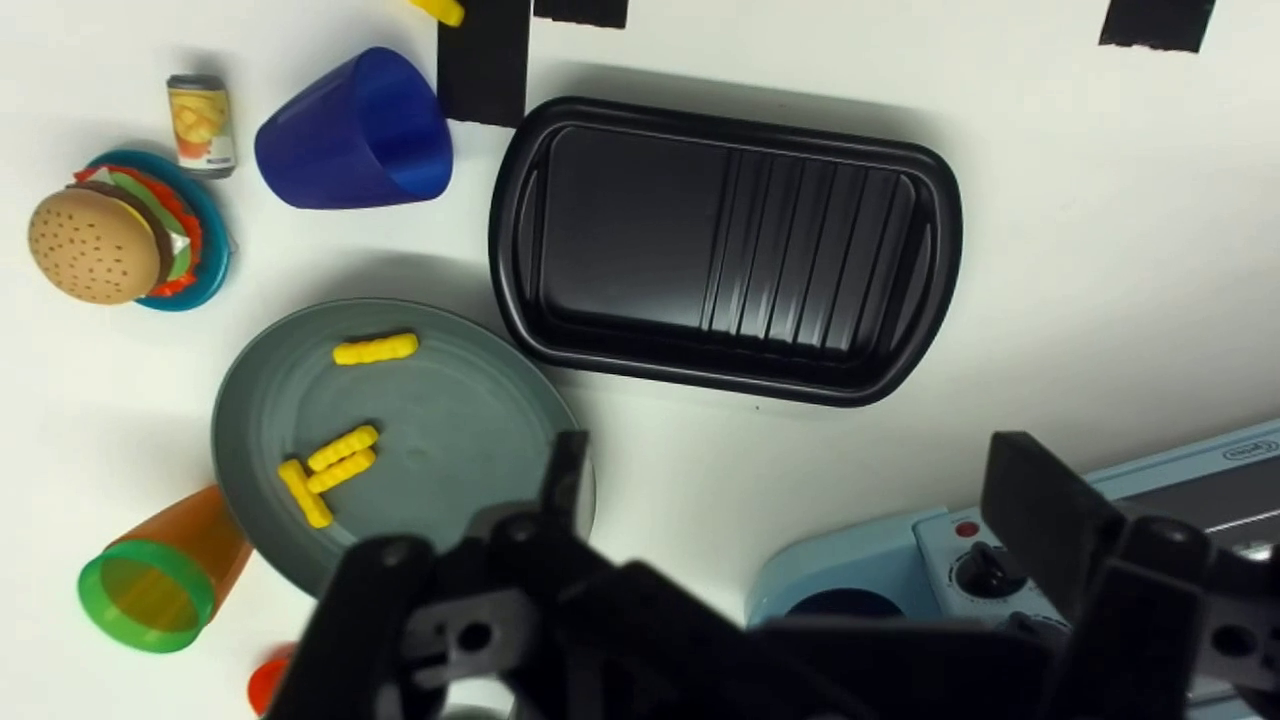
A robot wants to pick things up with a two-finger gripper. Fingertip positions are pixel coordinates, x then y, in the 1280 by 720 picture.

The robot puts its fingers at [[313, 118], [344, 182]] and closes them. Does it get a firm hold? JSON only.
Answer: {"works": false, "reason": "too_narrow"}

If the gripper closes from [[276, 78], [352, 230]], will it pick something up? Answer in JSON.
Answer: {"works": true}

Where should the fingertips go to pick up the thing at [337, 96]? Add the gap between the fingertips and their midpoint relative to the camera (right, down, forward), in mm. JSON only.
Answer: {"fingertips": [[295, 71], [361, 224]], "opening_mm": 84, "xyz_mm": [-170, -115, 399]}

